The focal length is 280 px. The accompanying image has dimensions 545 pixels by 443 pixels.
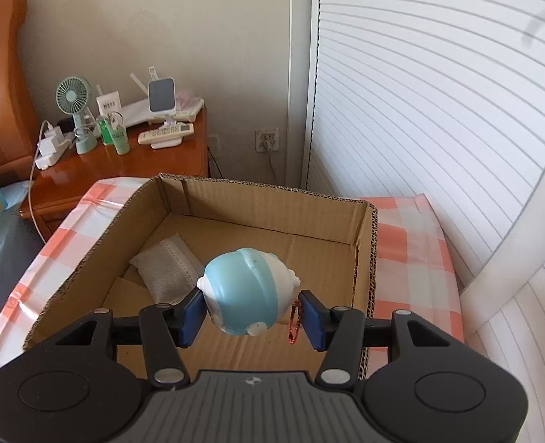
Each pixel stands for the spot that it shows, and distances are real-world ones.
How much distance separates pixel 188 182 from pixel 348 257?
0.648 feet

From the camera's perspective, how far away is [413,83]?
0.367m

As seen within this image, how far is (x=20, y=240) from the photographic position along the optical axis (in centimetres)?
47.7

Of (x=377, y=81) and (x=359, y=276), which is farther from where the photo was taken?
(x=377, y=81)

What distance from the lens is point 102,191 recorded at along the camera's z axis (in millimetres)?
405

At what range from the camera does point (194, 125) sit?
0.686 metres

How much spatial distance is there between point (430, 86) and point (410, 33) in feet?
0.327

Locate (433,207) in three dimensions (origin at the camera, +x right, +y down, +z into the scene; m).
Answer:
(0.247, -0.022, 0.380)

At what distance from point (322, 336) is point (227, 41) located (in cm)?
84.8

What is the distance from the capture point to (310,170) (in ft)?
3.170

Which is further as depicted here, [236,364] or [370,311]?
[236,364]

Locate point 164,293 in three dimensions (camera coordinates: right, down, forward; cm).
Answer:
(-10.0, 6.7, 24.4)

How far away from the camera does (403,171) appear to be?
0.447 meters

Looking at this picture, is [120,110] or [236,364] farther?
[120,110]

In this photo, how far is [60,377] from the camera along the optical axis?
4.2 centimetres

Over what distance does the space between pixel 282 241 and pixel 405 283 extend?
0.149 m

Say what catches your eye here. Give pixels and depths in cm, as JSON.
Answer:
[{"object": "blue-and-white soft toy", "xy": [244, 291], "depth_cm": 11.8}]

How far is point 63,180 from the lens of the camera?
0.533m
